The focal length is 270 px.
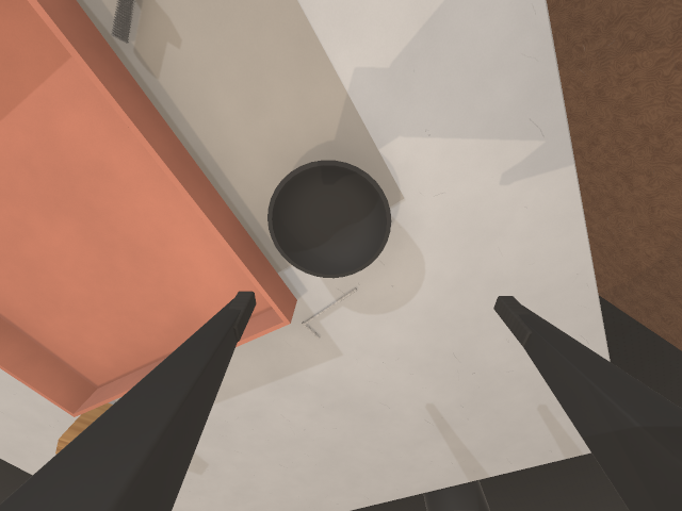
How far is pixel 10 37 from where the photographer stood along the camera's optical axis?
0.514 feet

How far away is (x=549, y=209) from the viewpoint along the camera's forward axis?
198mm

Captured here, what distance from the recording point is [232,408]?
30.8 centimetres

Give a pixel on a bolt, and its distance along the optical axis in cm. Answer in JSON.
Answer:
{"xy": [123, 20], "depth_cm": 14.8}

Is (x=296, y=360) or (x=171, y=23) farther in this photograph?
(x=296, y=360)

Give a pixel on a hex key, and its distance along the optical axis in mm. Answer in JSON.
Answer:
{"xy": [322, 311], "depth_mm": 241}

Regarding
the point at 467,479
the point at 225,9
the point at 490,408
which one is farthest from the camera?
the point at 467,479

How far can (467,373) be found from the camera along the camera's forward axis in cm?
27.5

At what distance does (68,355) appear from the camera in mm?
270

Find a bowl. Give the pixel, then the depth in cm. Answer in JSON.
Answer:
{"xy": [329, 218], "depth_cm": 20.0}

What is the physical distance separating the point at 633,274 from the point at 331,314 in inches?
18.38

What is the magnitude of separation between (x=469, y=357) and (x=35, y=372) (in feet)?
1.39

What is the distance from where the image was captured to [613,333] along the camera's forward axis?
3.435ft

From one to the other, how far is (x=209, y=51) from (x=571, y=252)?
296 millimetres

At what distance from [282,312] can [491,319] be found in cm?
18.8

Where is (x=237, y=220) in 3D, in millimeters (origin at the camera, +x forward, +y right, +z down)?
(204, -80, -27)

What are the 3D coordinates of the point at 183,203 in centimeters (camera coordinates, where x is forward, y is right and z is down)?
(19.8, -11.7, -3.9)

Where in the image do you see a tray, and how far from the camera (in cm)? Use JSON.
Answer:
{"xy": [104, 220], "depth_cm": 20.6}

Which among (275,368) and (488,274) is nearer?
(488,274)

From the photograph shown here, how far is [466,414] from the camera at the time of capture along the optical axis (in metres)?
0.30

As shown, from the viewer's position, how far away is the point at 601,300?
981mm
